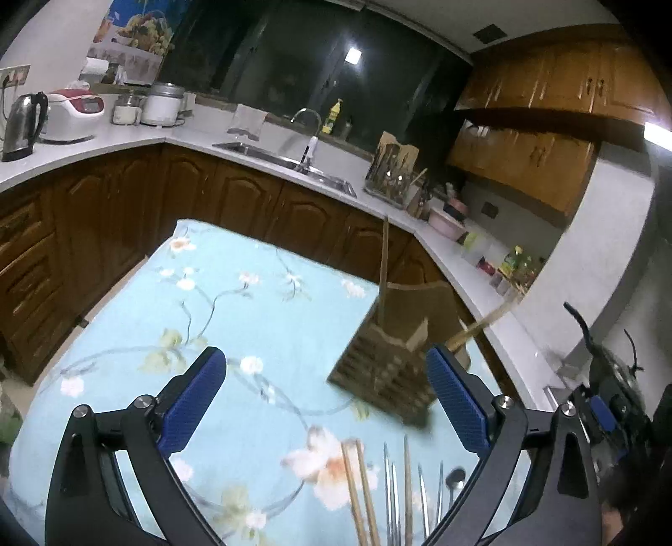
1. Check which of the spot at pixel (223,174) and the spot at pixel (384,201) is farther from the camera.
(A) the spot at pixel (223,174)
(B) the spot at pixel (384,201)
(B) the spot at pixel (384,201)
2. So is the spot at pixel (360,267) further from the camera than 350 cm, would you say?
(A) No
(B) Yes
(A) No
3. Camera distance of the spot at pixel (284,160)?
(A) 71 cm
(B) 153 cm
(B) 153 cm
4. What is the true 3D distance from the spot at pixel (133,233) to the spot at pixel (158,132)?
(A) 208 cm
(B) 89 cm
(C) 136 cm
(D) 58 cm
(D) 58 cm
